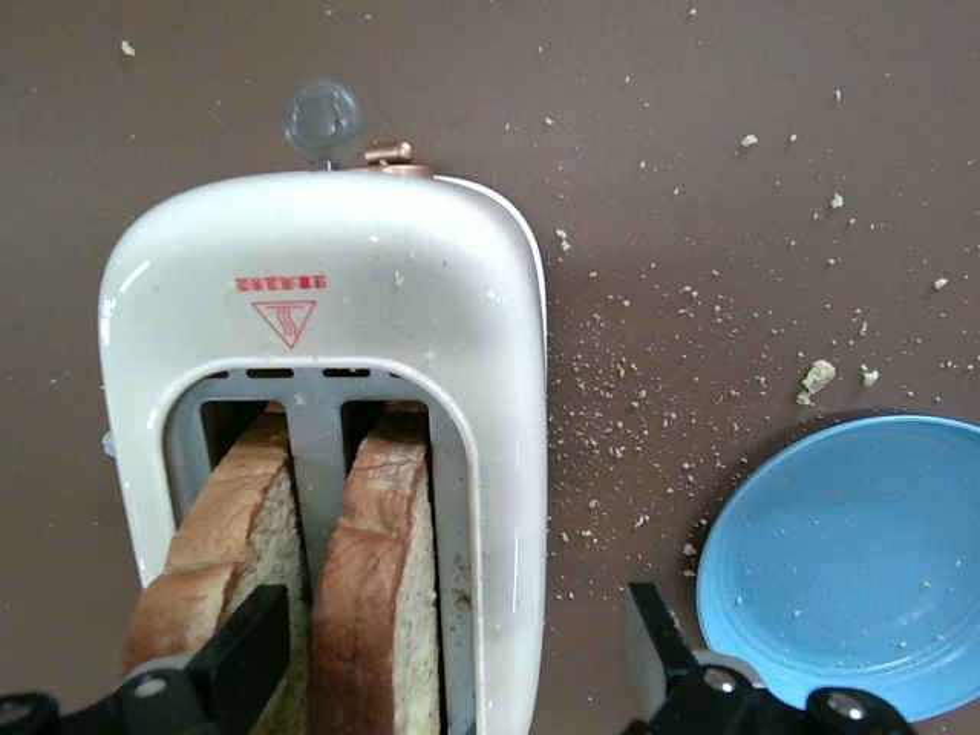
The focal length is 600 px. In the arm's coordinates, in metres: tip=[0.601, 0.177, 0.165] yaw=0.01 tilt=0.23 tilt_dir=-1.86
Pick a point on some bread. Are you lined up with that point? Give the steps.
Bread: pixel (375, 623)
Where the gripper would land: (463, 571)
Offset right in the image ≈ -0.014 m
Offset up in the image ≈ 0.016 m, after correcting for the viewing angle (in raw pixels, the point is below the landing spot)
Image right, in the arm's axes = (cos(yaw), sin(yaw)) = (cos(0.01), sin(0.01)) = (1.000, 0.010)
Image up, in the arm's axes = (-sin(yaw), cos(yaw)) = (-0.010, 1.000)
Move = offset right × image right + offset up × image up = -0.014 × (1.000, 0.010) + 0.016 × (-0.010, 1.000) = (-0.014, 0.016) m
Target = tip + move = (0.601, 0.177) + (-0.014, 0.016) = (0.587, 0.193) m
Distance to move = √((-0.014)² + 0.016²) = 0.021 m
Lined up (within 0.02 m)? 0.021 ≥ 0.02, so no
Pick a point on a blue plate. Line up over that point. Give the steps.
Blue plate: pixel (838, 578)
Where the gripper would land: (463, 571)
Offset right in the image ≈ 0.200 m
Offset up in the image ≈ -0.114 m
Image right, in the arm's axes = (cos(yaw), sin(yaw)) = (cos(0.01), sin(0.01)) = (1.000, 0.010)
Image up, in the arm's axes = (-sin(yaw), cos(yaw)) = (-0.010, 1.000)
Move = offset right × image right + offset up × image up = 0.200 × (1.000, 0.010) + (-0.114) × (-0.010, 1.000) = (0.201, -0.112) m
Target = tip + move = (0.601, 0.177) + (0.201, -0.112) = (0.802, 0.065) m
Distance to move = √(0.201² + (-0.112)²) = 0.230 m
Lined up before the move (within 0.02 m)? 0.230 ≥ 0.02, so no
